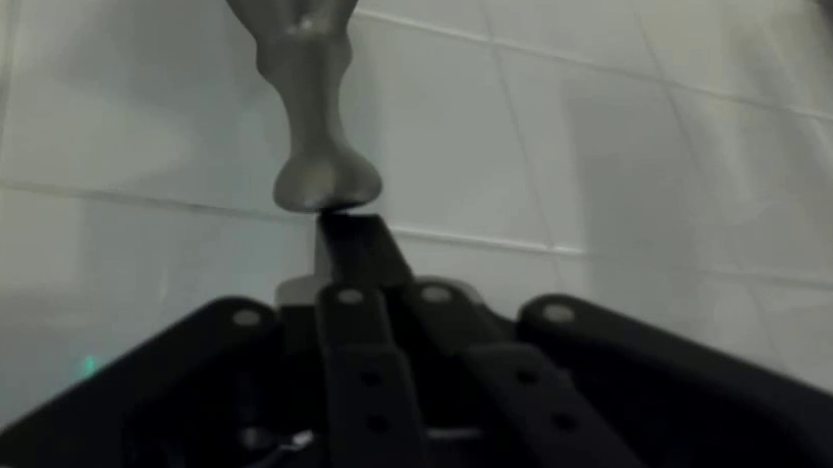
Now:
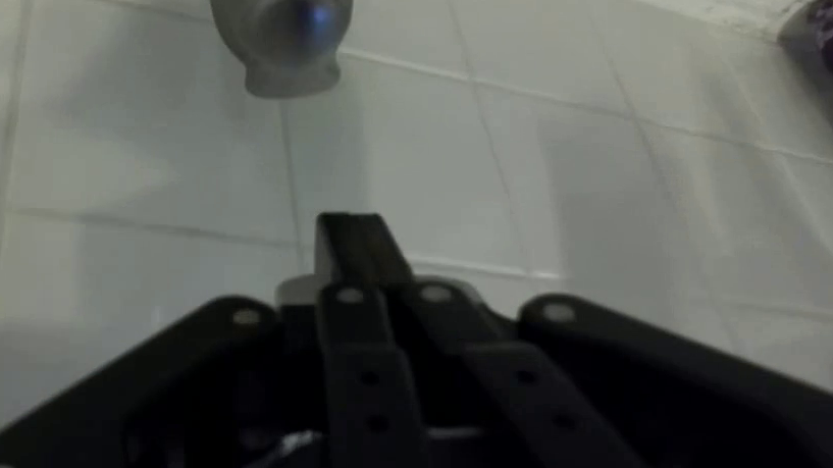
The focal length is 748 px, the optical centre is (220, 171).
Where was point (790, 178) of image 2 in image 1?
[824, 144]
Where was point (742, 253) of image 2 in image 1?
[773, 224]
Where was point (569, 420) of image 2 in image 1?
on the gripper
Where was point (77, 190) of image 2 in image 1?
[75, 163]
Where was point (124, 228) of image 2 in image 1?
[125, 204]
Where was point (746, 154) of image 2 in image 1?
[779, 119]
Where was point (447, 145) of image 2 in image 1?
[466, 112]
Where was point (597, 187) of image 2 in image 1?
[623, 155]
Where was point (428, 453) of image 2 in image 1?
on the gripper
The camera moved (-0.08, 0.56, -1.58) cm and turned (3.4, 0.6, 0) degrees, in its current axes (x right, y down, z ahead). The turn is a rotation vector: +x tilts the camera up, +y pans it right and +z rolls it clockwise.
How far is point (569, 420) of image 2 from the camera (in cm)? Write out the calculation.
In image 1: it moves with the camera, so can't triangulate
Depth by eye: about 8.9 cm
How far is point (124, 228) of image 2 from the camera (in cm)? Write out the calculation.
In image 1: (125, 204)
Lens distortion: small
With the camera's turn undone = (125, 204) rotated by (-3.4, -0.6, 0) degrees = (117, 249)
Disparity in y = 249 - 228 = 21 px
Pixels from centre = 249 - 171 = 78 px
Depth = (focal length * move down - pixels from centre * move ahead) / disparity = (748 * 0.56 - 78 * (-1.58)) / 21 = (418.88 - (-123.24)) / 21 = 542.12 / 21 = 25.8 cm
